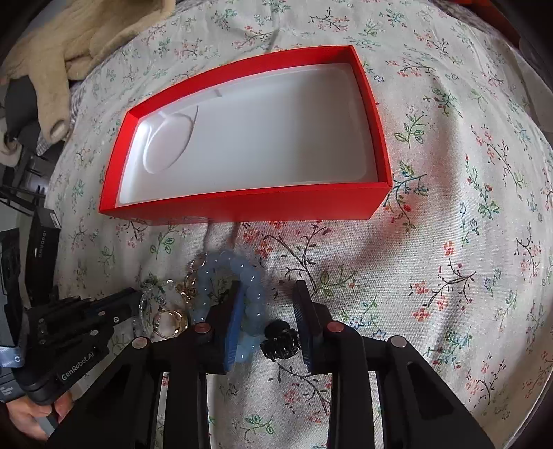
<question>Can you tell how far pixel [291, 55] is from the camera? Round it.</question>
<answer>Approx. 9cm</answer>
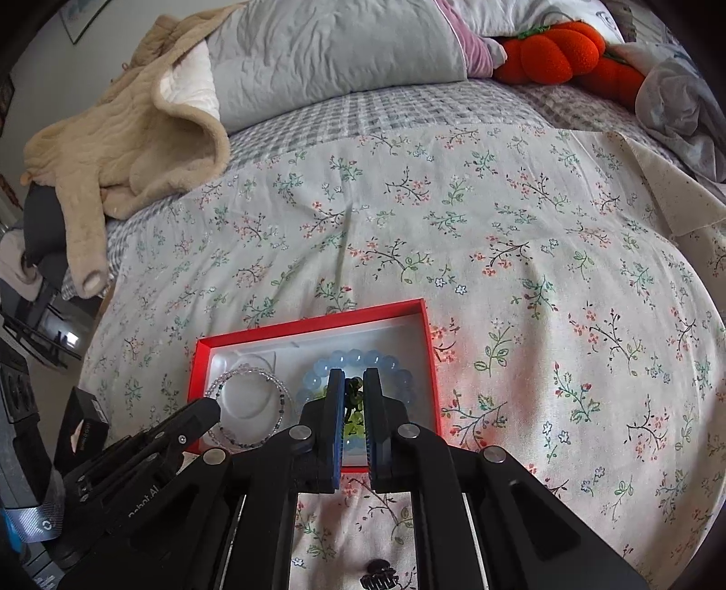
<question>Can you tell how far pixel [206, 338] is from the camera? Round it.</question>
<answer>Approx. 20cm</answer>
